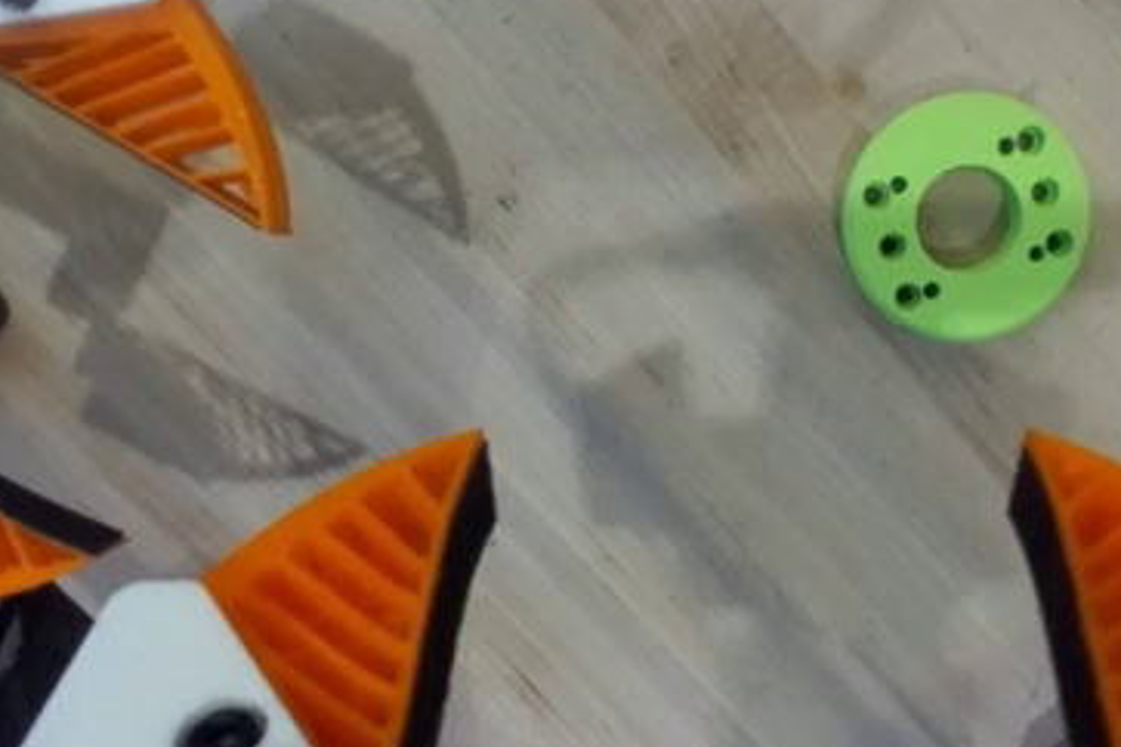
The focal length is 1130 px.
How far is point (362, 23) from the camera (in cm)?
42.1
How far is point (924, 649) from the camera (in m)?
0.467
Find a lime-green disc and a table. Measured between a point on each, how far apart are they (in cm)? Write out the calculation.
Lime-green disc: pixel (965, 214), depth ≈ 43.2 cm
Table: pixel (745, 646), depth ≈ 46.7 cm
Difference across the image ≈ 19.1 cm
Depth difference = 46.7 − 43.2 = 3.5 cm
Straight-line distance = √(difference across the image² + depth difference²) = √(19.1² + 3.5²) = 19.4 cm
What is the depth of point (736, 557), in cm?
46.0
